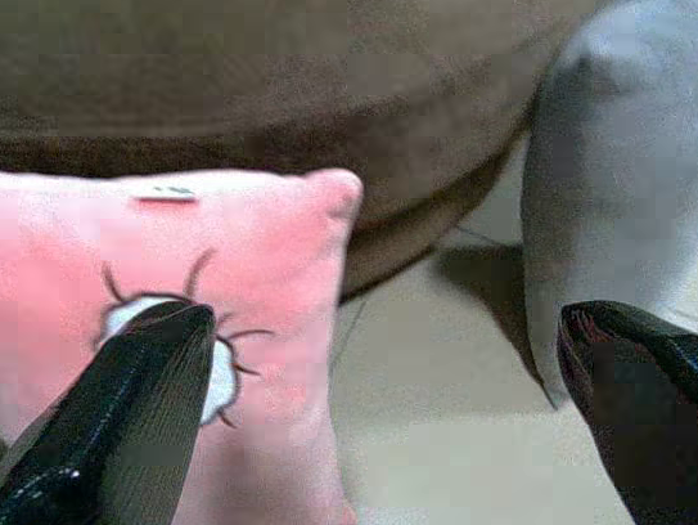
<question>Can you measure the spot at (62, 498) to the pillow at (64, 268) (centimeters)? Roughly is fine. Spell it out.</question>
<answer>Twenty-two centimetres.</answer>
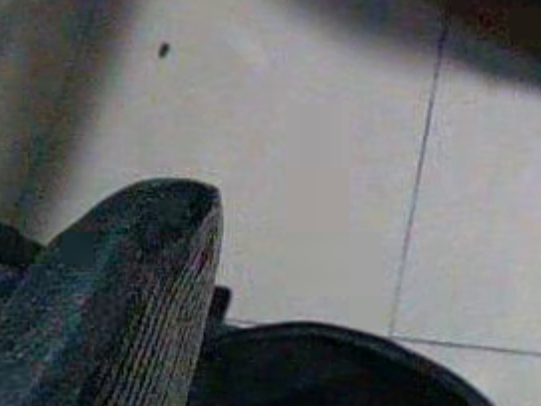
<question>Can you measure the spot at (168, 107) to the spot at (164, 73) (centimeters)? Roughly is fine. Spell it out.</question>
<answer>Six centimetres.</answer>
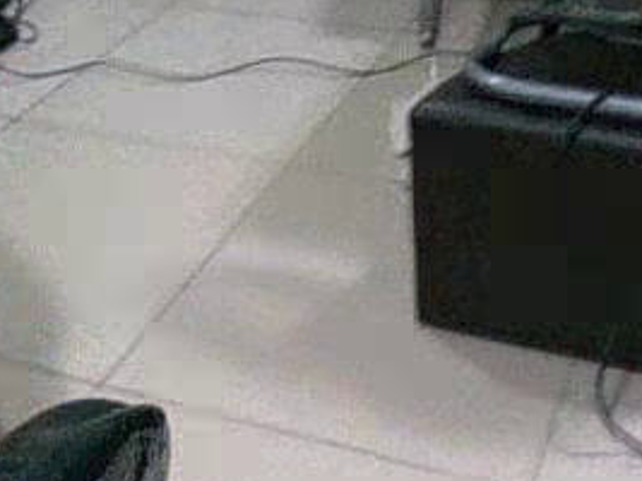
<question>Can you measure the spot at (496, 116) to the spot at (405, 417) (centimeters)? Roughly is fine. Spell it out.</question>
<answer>Thirty-four centimetres.</answer>
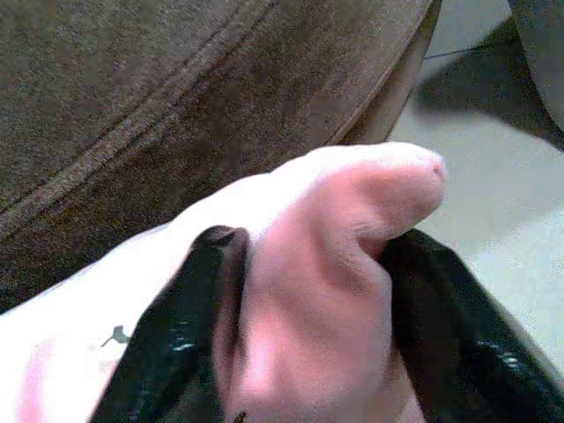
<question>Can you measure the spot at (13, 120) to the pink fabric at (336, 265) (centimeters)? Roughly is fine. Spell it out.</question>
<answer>Twelve centimetres.</answer>
